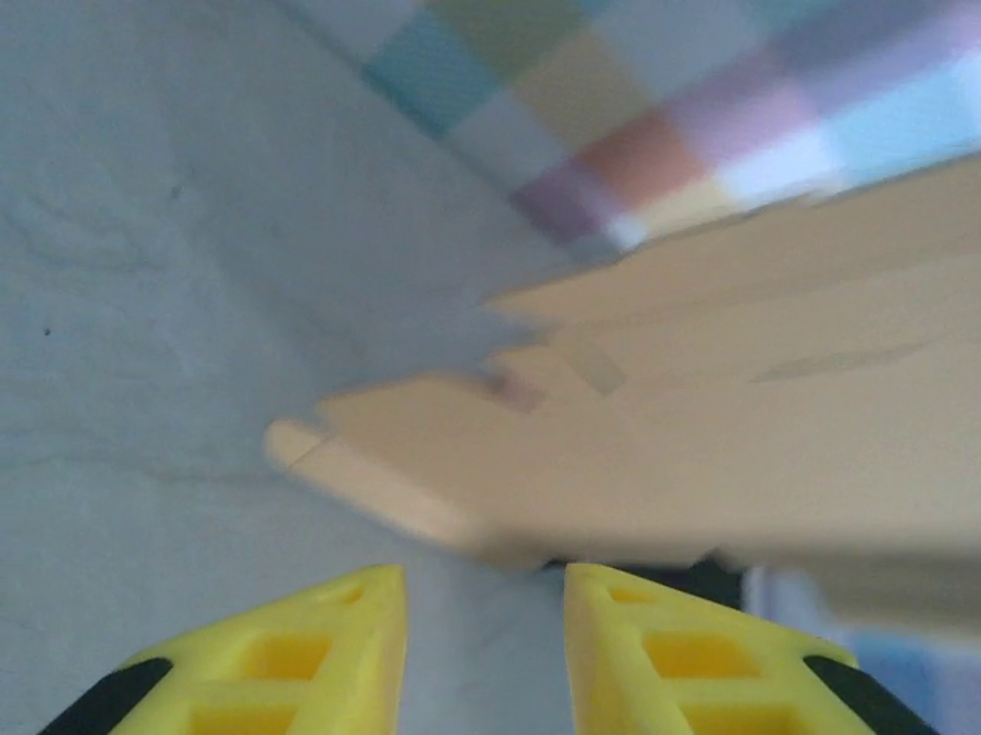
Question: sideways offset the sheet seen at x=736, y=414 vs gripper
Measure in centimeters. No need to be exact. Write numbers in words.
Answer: Right ten centimetres.

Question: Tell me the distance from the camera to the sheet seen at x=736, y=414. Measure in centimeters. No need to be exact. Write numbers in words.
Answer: Twenty-three centimetres.

